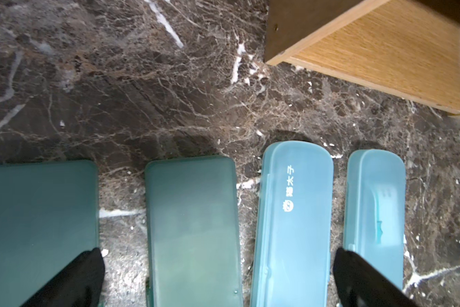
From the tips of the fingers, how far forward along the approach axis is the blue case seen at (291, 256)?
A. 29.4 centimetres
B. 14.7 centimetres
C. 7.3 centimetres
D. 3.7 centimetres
C.
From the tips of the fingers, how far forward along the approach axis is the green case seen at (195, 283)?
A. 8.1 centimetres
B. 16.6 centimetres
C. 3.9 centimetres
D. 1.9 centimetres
C.
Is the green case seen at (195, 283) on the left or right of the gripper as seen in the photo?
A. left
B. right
A.
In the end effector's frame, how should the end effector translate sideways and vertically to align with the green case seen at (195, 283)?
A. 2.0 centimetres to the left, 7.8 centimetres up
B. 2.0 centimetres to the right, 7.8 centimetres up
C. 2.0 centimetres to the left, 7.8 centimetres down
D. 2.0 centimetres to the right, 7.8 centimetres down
C.
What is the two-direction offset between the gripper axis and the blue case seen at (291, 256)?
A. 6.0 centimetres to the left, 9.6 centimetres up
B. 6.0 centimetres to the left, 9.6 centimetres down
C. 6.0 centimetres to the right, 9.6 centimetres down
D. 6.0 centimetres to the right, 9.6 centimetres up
C.
